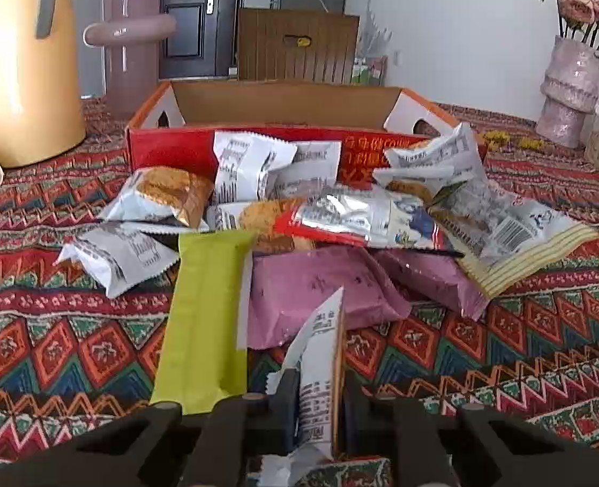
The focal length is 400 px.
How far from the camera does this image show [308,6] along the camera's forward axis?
2.749 metres

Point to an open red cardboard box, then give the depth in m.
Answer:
(282,111), 0.523 m

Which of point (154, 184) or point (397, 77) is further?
point (397, 77)

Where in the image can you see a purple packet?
(320, 293)

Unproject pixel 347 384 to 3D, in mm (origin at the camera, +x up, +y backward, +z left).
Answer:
(-41, -112, -14)

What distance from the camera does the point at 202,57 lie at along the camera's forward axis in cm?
432.6

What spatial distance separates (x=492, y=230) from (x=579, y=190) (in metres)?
0.370

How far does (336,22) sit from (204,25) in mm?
3713

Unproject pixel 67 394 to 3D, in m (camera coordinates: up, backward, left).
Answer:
(-0.074, -0.169, 0.120)

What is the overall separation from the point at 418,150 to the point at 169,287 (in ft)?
0.734

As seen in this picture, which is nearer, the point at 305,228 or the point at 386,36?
the point at 305,228

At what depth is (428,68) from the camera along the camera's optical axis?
1591mm

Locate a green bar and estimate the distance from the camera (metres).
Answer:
(210, 315), 0.190 metres

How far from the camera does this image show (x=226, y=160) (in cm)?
28.8

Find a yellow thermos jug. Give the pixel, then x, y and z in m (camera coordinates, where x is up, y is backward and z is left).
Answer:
(30, 47), at (0.231, -0.339, 0.306)

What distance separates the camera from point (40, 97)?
380mm

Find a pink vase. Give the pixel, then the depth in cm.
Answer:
(129, 47), 50.1 cm

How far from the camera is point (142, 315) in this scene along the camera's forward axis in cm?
22.4

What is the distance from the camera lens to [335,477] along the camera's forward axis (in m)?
0.151

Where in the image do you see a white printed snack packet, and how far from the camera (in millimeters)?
(320, 368), 116 millimeters

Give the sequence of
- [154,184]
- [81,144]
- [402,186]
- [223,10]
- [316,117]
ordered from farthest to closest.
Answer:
1. [223,10]
2. [316,117]
3. [81,144]
4. [402,186]
5. [154,184]

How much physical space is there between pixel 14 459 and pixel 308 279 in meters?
0.191

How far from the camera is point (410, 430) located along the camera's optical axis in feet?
0.257
